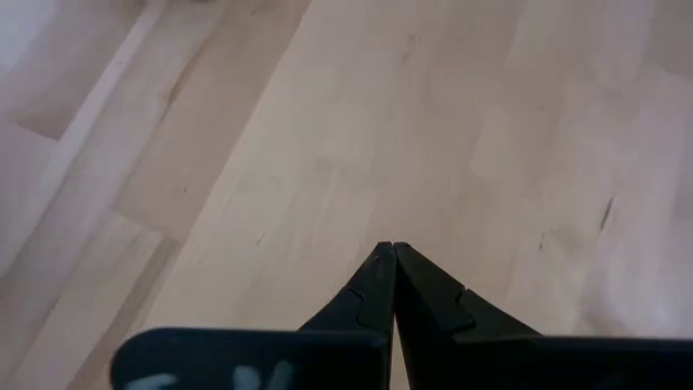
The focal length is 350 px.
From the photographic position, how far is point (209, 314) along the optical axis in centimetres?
19.3

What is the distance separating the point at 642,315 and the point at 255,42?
0.30 meters

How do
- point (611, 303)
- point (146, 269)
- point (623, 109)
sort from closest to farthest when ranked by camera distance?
1. point (146, 269)
2. point (611, 303)
3. point (623, 109)

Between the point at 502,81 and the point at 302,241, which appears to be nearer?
the point at 302,241

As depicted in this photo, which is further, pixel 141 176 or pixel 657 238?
pixel 657 238

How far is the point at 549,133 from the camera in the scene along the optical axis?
0.774 ft

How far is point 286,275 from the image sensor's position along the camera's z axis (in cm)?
20.1

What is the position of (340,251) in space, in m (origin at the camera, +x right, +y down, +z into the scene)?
(-0.005, 0.031, 0.207)

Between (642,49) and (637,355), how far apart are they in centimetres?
31.9

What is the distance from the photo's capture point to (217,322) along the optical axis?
0.632 ft

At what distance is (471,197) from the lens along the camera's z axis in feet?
0.73

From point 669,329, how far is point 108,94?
14.80 inches

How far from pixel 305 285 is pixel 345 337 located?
0.17 metres

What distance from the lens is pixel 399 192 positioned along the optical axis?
0.714ft

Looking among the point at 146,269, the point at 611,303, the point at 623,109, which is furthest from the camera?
the point at 623,109

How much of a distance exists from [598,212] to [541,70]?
0.343 feet

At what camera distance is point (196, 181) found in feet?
0.68

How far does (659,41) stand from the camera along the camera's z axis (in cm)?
26.0

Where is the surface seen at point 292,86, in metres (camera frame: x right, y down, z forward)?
(-0.037, -0.072, 0.225)

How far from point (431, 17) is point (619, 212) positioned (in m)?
0.18

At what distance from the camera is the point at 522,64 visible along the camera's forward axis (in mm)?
245

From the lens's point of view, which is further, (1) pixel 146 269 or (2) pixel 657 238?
(2) pixel 657 238

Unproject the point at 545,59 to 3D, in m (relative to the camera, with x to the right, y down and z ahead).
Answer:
(0.139, -0.100, 0.248)
